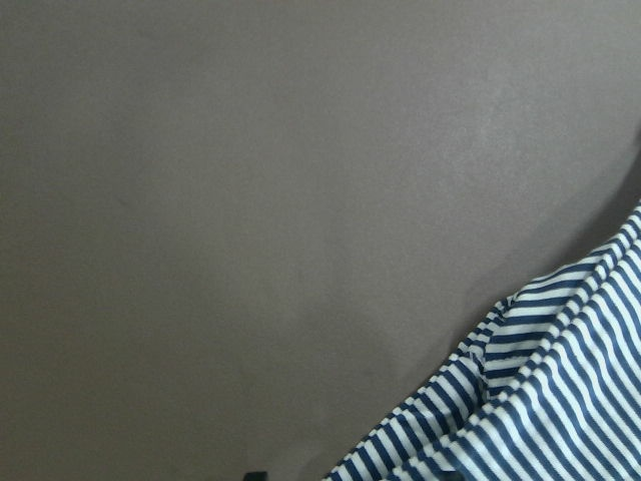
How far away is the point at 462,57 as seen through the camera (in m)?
0.21

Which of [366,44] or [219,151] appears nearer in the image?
[219,151]

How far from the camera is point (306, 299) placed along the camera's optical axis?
0.18 meters

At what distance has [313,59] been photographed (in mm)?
194

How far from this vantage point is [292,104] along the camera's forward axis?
7.43 inches

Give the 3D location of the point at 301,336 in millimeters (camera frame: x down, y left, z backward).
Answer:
(35, 7, -174)

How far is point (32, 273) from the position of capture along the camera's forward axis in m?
0.16

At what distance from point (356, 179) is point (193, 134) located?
66mm

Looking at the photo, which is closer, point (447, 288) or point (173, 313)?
point (173, 313)

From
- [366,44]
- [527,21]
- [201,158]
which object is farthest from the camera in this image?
[527,21]

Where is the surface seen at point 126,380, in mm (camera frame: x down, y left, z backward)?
(47, 66, -159)

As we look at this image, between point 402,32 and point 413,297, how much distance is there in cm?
11.6

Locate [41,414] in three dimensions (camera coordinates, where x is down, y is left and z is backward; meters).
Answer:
(0.056, 0.091, -0.152)

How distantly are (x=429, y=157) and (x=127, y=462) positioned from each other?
161 mm

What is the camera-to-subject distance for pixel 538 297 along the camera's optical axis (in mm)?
188

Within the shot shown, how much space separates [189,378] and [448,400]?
0.10 meters

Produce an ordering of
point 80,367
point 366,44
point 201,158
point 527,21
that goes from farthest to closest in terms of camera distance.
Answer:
1. point 527,21
2. point 366,44
3. point 201,158
4. point 80,367

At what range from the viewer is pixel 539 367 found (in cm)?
16.8

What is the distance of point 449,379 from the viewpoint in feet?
0.58

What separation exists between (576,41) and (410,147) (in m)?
0.11

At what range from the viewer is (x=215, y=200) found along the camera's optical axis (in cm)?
17.6

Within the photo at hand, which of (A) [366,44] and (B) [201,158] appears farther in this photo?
(A) [366,44]
